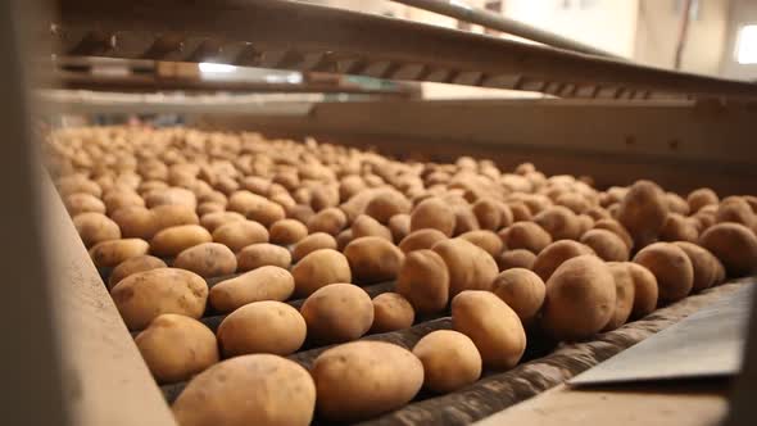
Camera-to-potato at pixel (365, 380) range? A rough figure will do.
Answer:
The z-distance from the camera to the potato at pixel (365, 380) is 60 centimeters.
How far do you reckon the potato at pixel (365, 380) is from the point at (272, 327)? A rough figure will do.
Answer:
The segment joining the potato at pixel (365, 380) and the point at (272, 327) has a length of 13 centimeters.
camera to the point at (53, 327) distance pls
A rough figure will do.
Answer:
From where the picture was taken, the point at (53, 327) is about 34 centimeters away.
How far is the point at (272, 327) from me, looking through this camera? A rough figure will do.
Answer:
The camera depth at the point at (272, 327) is 70 centimeters.
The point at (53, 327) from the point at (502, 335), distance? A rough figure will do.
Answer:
The estimated distance from the point at (502, 335) to the point at (53, 327) is 43 centimeters.
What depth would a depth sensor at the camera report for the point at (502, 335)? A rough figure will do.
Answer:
The point at (502, 335) is at a depth of 69 centimeters.
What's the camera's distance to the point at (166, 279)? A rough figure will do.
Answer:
In camera coordinates, the point at (166, 279) has a depth of 77 centimeters.
